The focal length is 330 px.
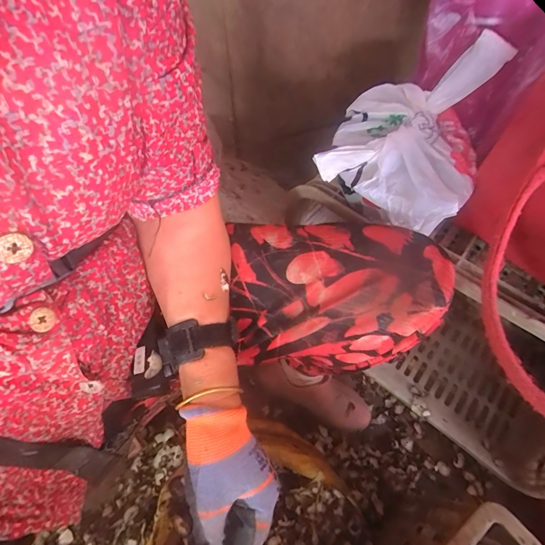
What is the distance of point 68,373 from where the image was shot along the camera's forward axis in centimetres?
24.0

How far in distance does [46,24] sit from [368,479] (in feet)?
2.36

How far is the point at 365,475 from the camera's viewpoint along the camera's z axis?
606 millimetres

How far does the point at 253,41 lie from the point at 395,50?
33.3 cm

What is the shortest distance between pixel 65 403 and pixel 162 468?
16.85 inches

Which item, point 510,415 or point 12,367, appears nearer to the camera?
point 12,367

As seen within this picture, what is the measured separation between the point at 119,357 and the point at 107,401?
4.2cm

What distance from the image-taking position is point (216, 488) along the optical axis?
24.0cm

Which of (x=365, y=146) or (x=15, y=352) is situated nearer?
(x=15, y=352)

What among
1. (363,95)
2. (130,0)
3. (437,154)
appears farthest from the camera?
(363,95)

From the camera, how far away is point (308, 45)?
2.060 feet

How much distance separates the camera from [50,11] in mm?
152

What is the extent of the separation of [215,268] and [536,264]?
0.967ft

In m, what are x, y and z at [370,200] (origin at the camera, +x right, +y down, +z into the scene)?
(0.099, -0.073, 0.334)

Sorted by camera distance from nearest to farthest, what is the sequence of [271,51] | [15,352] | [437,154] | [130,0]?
1. [130,0]
2. [15,352]
3. [437,154]
4. [271,51]

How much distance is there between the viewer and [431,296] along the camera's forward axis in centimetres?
27.4

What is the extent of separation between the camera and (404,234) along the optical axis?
28.2 centimetres

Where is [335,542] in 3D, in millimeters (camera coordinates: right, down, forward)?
(88, 377, 464)

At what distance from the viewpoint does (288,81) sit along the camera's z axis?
71.1cm

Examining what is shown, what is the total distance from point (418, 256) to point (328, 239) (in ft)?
0.25

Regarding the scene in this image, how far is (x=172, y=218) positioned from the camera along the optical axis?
0.30 metres

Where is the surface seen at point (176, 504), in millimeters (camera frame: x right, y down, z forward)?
(-145, 349, 500)

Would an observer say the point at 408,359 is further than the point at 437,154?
Yes
